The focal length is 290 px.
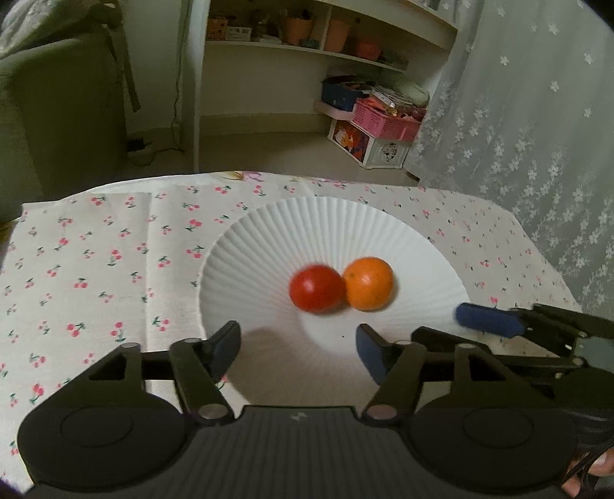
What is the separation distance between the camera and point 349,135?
46.95 inches

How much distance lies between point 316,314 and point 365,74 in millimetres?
1370

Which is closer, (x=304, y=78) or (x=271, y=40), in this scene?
(x=271, y=40)

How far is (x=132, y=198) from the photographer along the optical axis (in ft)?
0.900

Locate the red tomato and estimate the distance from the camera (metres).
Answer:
(317, 289), 0.202 metres

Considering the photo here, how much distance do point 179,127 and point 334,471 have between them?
111.6 centimetres

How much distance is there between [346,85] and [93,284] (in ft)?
4.024

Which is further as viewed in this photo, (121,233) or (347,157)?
(347,157)

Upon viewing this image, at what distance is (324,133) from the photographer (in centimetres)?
134.5

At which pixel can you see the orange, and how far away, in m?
(368, 283), 0.209 m

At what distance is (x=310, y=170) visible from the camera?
1.074 m

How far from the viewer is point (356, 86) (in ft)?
3.403

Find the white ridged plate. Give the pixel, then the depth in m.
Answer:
(245, 246), 0.216 m

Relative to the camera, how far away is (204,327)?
0.155m

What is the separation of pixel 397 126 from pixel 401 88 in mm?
233

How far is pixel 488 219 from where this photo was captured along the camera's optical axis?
16.00 inches

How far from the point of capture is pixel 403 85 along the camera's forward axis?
3.395 feet

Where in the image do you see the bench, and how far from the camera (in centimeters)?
[96, 249], 22.4 centimeters

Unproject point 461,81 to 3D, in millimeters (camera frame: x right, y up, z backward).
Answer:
(576, 640, -732)

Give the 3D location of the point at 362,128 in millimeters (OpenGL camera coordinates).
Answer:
(272, 564, -1086)
